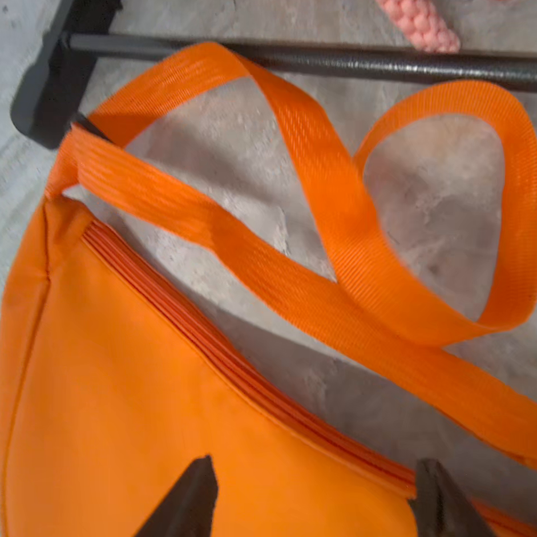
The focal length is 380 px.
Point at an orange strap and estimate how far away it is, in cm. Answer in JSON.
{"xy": [373, 315], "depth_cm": 15.3}
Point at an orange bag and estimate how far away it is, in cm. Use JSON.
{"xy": [126, 391], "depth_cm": 19.5}
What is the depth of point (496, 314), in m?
0.161
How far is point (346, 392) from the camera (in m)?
0.179
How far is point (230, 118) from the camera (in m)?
0.235
